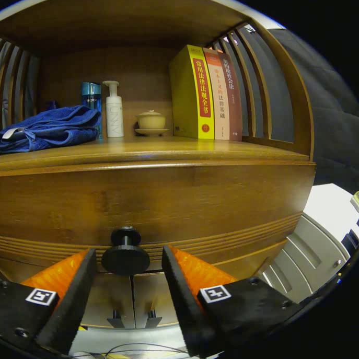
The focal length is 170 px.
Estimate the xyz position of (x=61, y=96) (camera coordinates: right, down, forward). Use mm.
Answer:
(-331, -301, 369)

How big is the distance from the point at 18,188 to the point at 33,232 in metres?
0.055

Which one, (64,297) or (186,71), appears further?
(186,71)

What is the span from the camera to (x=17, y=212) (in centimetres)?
10.4

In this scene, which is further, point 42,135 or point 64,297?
point 42,135

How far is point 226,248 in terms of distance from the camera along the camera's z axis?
0.184 meters

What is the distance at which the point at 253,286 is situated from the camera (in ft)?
0.224

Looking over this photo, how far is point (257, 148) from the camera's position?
22.0 cm

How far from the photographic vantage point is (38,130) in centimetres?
16.9

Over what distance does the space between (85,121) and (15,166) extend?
0.169 m

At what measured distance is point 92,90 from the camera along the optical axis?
343 mm

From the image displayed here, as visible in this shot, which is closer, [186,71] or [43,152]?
[43,152]

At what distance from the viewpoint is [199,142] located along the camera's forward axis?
0.823 ft

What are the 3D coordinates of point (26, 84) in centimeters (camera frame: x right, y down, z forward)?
(-37.7, -31.4, 24.8)

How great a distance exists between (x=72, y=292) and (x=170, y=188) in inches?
4.46

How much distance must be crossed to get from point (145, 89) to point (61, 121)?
0.323 meters

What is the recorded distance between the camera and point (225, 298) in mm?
60
